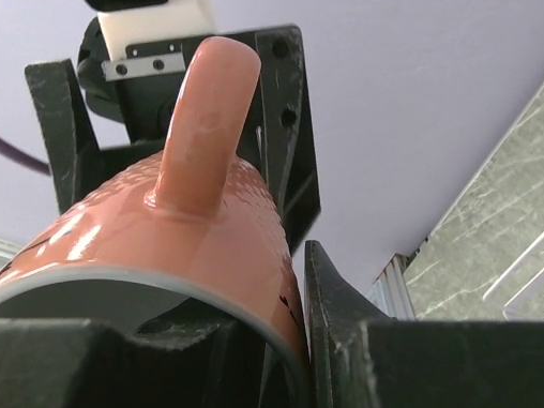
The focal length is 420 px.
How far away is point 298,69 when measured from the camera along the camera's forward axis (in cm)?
19.7

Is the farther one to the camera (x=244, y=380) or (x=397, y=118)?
(x=397, y=118)

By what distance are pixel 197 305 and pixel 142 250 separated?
0.016m

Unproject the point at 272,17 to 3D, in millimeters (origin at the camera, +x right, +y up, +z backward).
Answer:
(1, 281, -629)

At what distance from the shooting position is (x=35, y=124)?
752 millimetres

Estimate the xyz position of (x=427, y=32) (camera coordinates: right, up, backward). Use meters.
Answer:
(0.239, 0.263, -0.623)

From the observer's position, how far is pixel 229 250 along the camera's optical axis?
93mm

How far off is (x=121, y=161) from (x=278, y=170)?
9.7cm

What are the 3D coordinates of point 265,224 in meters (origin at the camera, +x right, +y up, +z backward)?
(-0.002, -0.006, -0.118)

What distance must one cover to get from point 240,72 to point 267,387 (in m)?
0.077

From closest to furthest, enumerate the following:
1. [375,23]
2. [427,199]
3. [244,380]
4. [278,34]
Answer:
[244,380] < [278,34] < [375,23] < [427,199]

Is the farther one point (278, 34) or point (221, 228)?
point (278, 34)

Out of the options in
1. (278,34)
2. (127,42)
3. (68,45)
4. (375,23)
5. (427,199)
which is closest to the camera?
(278,34)

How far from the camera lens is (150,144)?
236mm

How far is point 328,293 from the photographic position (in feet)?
0.301

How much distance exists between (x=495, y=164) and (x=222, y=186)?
0.672 metres

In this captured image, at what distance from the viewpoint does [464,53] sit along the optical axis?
24.97 inches

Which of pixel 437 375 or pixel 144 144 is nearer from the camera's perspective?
pixel 437 375

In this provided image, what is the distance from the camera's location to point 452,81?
66.0 cm

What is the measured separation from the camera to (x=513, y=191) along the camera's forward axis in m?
0.590

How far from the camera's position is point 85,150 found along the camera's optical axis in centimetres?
21.5

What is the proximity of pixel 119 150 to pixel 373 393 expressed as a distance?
23.1cm

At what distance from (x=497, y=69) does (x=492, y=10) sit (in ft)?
0.304
